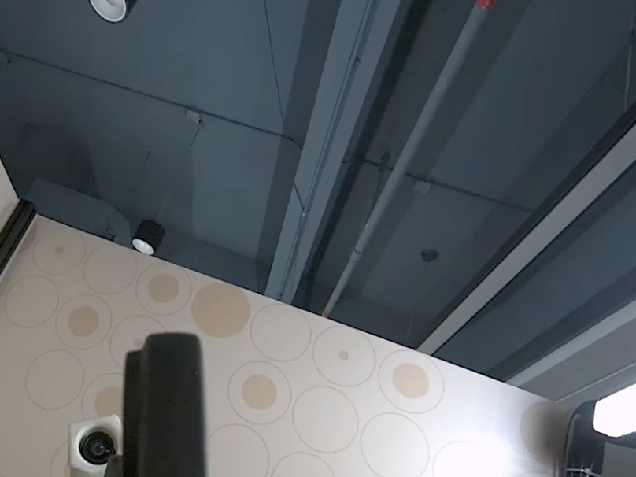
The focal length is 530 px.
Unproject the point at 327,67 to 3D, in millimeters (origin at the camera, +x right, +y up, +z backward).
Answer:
(4, 710, -2652)

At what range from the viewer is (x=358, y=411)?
0.90 m

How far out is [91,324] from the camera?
0.88 meters

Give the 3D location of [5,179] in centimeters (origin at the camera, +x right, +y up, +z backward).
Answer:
(-57.0, 11.1, -88.7)

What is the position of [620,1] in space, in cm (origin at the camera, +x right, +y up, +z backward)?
(107.3, 81.1, -260.3)

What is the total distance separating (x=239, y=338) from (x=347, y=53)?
1911 mm

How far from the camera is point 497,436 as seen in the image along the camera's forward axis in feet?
3.04

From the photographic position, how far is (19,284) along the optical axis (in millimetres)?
886

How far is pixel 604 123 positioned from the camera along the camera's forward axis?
2958 mm

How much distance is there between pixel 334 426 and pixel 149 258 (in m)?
0.43

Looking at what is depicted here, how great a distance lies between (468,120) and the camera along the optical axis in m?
3.08

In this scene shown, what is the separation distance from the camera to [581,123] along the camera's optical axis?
2970mm

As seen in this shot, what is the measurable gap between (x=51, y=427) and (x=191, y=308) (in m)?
0.31

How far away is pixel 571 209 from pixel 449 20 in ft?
3.21

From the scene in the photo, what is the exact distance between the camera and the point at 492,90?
9.676 ft

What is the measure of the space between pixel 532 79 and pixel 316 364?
2.29 m

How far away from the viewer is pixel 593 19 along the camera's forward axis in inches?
104.46

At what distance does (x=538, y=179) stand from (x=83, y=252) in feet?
9.04
